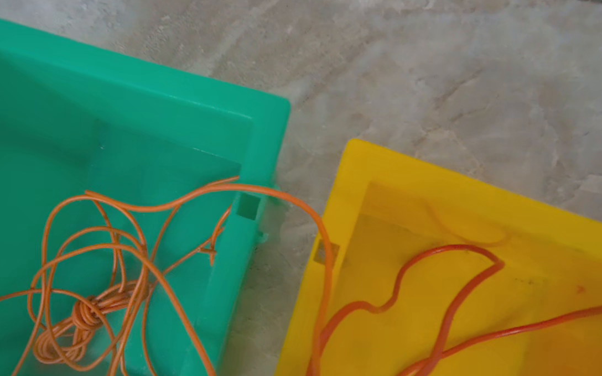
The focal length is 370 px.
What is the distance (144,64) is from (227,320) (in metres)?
0.087

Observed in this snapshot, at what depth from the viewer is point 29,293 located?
0.169m

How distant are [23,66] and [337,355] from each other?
181mm

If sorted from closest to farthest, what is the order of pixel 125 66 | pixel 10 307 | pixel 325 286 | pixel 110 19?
1. pixel 325 286
2. pixel 125 66
3. pixel 10 307
4. pixel 110 19

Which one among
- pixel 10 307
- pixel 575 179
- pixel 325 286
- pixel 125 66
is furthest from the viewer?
pixel 575 179

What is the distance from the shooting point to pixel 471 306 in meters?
0.183

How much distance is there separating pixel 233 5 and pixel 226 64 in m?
0.033

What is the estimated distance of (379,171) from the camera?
117 millimetres

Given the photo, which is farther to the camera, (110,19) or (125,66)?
(110,19)

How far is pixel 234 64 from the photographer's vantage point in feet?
0.684

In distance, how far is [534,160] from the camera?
19.3 centimetres

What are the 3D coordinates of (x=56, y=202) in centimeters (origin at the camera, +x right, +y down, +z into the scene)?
(-12.7, 0.7, 18.6)

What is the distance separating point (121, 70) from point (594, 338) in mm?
195

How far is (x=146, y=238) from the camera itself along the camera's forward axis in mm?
194

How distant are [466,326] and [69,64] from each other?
0.200 m

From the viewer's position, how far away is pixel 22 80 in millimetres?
150

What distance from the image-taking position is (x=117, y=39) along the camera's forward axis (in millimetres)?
215

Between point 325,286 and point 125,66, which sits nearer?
point 325,286

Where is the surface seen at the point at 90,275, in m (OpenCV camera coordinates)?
(-0.114, 0.044, 0.193)

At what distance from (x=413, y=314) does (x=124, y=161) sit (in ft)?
0.552

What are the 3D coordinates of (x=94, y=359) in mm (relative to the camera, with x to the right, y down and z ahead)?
(-109, 84, 187)

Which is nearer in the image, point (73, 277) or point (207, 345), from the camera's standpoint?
point (207, 345)

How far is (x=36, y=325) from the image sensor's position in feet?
0.582
